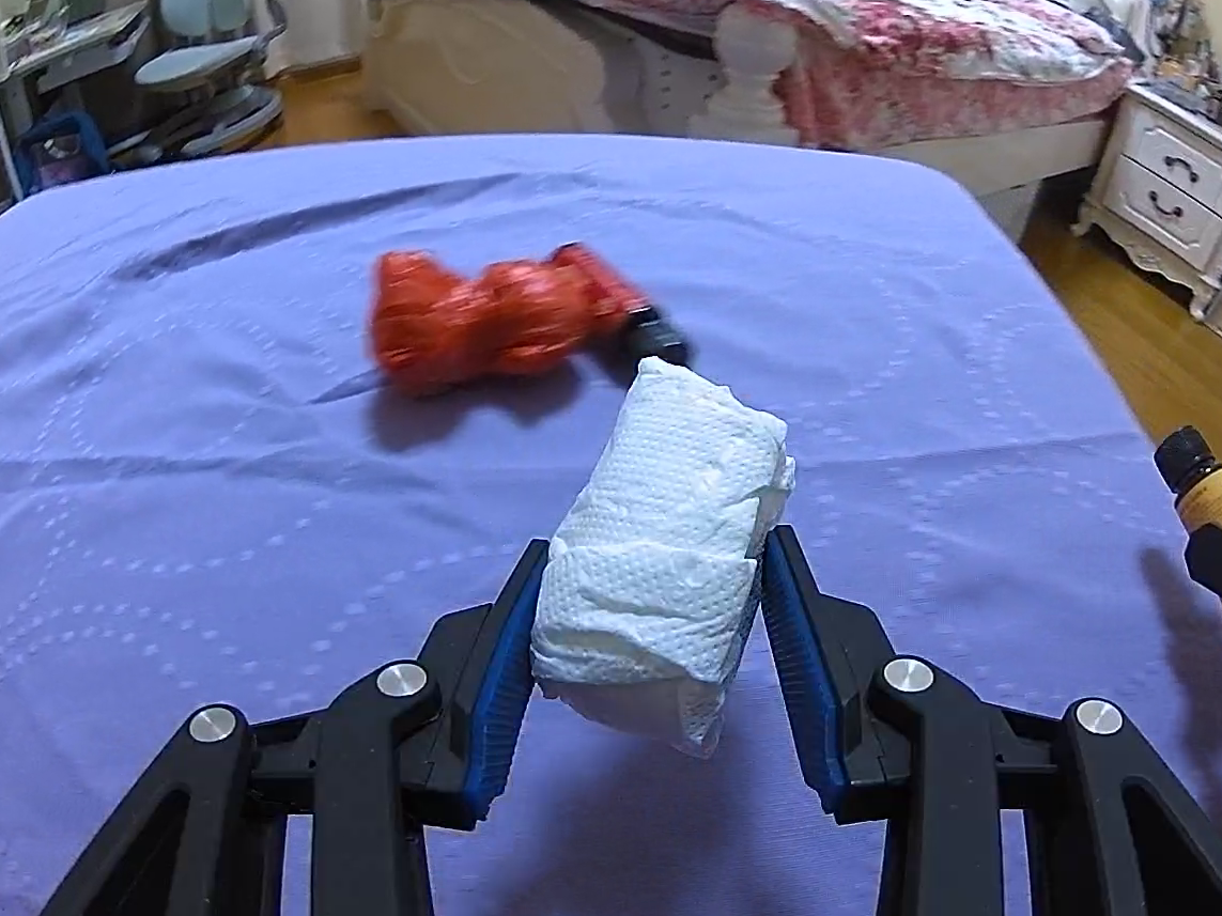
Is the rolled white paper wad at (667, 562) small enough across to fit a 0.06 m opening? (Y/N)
Y
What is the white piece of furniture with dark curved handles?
It is a small chest of drawers, like a bedside table.
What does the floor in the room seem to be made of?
It seems to be made of wood or a wood-look material.
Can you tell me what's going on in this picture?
A black and blue gripper holds a folded white bundle above a cloth-covered table with a bright red-orange wrapped item on it, with a bedroom in the background.
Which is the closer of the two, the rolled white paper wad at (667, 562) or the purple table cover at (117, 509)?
The rolled white paper wad
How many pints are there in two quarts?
Four pints
